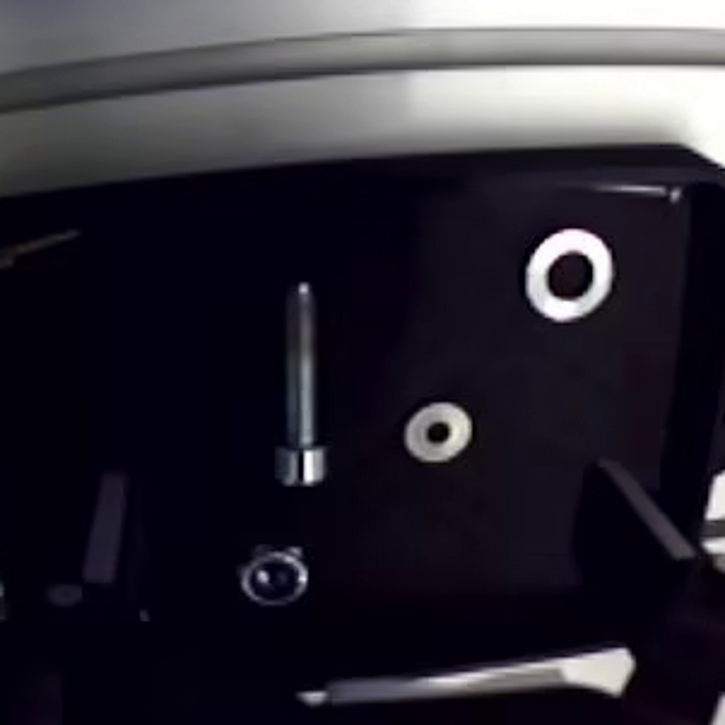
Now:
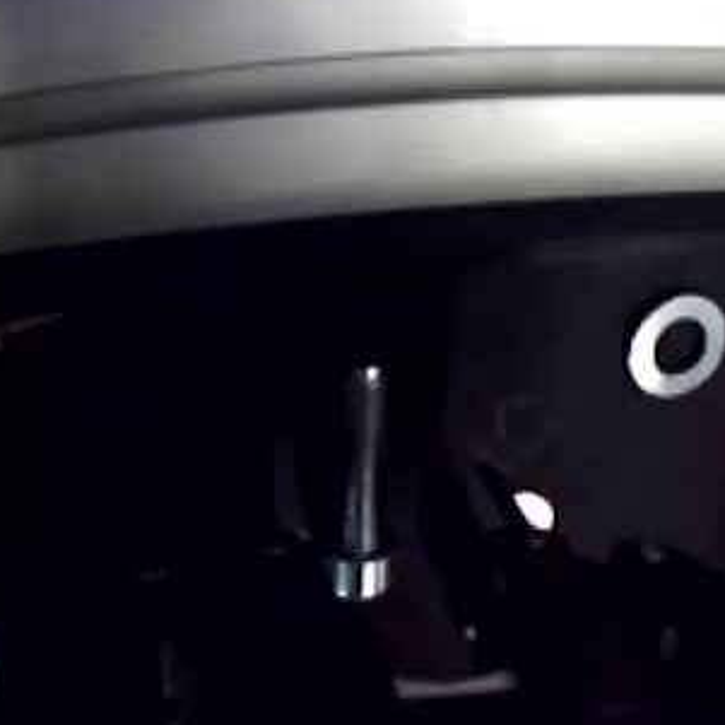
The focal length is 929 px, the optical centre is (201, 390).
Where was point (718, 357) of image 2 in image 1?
[607, 286]
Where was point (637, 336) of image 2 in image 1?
[530, 266]
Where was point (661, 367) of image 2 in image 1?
[554, 294]
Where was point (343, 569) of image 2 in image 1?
[286, 458]
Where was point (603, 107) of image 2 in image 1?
[494, 78]
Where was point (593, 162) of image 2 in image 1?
[488, 123]
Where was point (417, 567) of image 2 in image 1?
[355, 466]
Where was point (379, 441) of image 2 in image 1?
[314, 348]
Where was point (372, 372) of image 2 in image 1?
[304, 286]
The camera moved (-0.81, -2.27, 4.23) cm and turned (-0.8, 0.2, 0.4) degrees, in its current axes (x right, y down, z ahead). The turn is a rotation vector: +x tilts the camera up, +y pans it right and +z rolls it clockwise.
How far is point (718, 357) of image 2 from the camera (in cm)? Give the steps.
Match in image 1: (607, 286)
Lens distortion: too large to triangulate
Depth ≈ 17.3 cm
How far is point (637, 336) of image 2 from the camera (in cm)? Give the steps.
Match in image 1: (530, 266)
Lens distortion: too large to triangulate
Depth ≈ 17.1 cm
